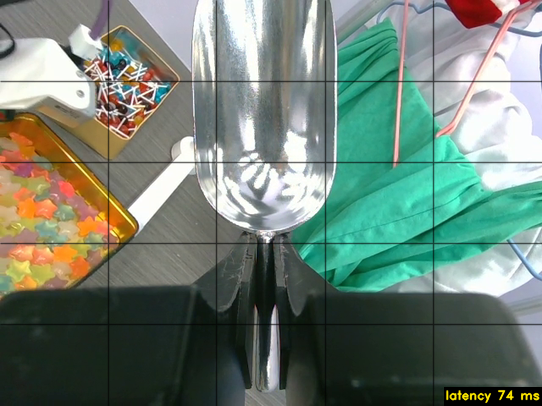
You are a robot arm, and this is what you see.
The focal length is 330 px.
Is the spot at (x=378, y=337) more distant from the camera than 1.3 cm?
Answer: Yes.
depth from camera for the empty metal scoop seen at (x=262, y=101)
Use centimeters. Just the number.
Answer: 13.7
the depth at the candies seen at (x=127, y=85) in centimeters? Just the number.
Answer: 49.5
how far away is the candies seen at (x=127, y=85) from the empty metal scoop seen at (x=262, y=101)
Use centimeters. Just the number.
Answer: 43.7
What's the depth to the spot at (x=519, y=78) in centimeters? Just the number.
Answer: 36.3
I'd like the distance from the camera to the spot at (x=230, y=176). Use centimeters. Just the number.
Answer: 14.3
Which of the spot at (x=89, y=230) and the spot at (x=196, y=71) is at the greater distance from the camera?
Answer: spot at (x=89, y=230)
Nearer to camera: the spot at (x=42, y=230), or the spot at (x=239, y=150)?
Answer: spot at (x=239, y=150)
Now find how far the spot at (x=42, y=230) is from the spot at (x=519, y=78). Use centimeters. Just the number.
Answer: 54.0
